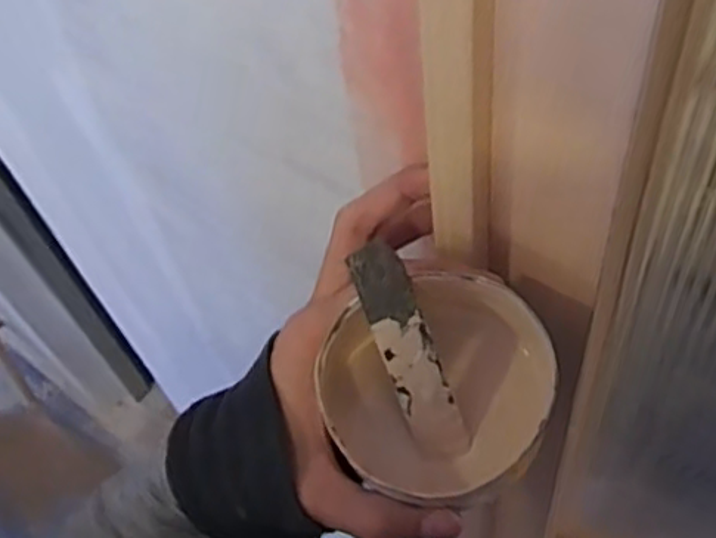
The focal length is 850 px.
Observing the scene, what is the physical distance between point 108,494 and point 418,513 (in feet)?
0.55

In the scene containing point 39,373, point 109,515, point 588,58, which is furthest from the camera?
point 39,373

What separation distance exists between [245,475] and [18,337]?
2.28m

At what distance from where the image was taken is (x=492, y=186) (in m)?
0.32

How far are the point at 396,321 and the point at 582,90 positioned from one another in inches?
4.50

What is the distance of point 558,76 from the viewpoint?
10.14 inches

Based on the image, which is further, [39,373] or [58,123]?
[39,373]

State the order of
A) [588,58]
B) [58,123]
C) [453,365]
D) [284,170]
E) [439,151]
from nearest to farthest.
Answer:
[588,58], [439,151], [453,365], [284,170], [58,123]

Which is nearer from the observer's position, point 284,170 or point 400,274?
point 400,274

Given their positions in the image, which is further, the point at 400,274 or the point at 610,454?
the point at 610,454

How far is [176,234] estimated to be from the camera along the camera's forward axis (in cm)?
69.4

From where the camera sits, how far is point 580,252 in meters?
0.31

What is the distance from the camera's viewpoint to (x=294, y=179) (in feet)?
1.51

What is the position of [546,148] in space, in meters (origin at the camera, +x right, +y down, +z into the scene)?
(0.064, -0.041, 0.285)

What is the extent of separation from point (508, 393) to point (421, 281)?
5.8 cm

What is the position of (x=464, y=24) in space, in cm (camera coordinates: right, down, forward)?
(3.2, -7.3, 25.2)

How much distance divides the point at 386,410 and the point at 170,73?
23.9cm

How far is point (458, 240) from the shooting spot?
34.3cm

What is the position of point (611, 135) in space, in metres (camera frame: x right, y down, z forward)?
(0.078, -0.041, 0.258)

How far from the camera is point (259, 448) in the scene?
342 mm

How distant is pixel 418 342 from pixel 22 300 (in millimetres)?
2064

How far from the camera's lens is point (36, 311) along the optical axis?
219.5 centimetres

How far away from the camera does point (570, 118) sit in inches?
10.53
